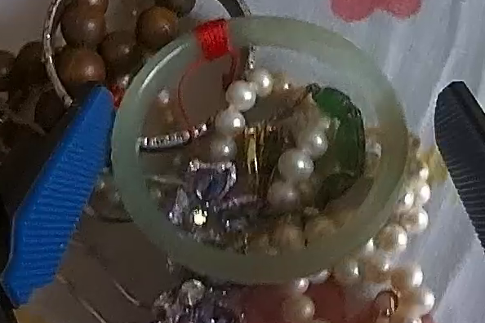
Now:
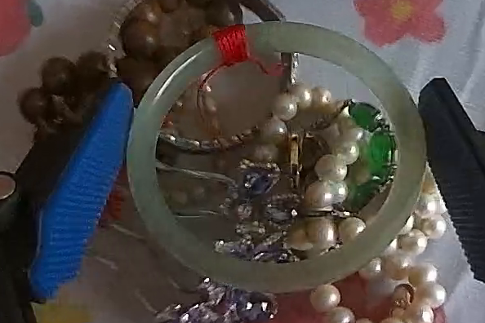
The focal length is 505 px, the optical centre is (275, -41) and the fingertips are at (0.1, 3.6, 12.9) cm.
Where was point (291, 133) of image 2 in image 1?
[250, 127]
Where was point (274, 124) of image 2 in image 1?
[230, 116]
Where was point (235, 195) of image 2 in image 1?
[186, 201]
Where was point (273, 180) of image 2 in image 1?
[229, 182]
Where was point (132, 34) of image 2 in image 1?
[72, 20]
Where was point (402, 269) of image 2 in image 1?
[383, 272]
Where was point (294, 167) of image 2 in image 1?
[253, 165]
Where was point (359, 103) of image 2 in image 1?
[325, 89]
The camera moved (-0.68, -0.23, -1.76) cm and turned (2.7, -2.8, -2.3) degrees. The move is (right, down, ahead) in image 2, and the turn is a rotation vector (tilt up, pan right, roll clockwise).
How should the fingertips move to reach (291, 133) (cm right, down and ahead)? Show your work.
Match in image 1: (250, 127)
Lens distortion: too large to triangulate
Estimated depth ~ 13.5 cm
Right of the camera ~ 0.5 cm
Down from the camera ~ 4.9 cm
Offset = (right, down, depth) - fingertips = (0.5, 4.9, 13.5) - (0.1, 3.6, 12.9) = (0.4, 1.3, 0.6) cm
Is that point where the fingertips would close? maybe
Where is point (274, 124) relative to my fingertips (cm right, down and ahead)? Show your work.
Match in image 1: (230, 116)
Lens distortion: small
With the camera's turn undone = (230, 116) rotated by (-2.7, 2.8, 2.3) degrees = (247, 140)
Shift in x = 247 - 274 = -27 px
Pixels from centre = 247 - 275 = -28 px
Depth = (focal length * move right - pixels from centre * move ahead) / shift = (505 * (-0.68) - (-28) * (-1.76)) / (-27) = (-343.4 - 49.28) / (-27) = -392.68 / (-27) = 14.5 cm
Right of the camera ~ 0.0 cm
Down from the camera ~ 4.9 cm
Offset = (right, down, depth) - fingertips = (0.0, 4.9, 14.5) - (0.1, 3.6, 12.9) = (-0.1, 1.3, 1.6) cm
Is that point where the fingertips would close? maybe
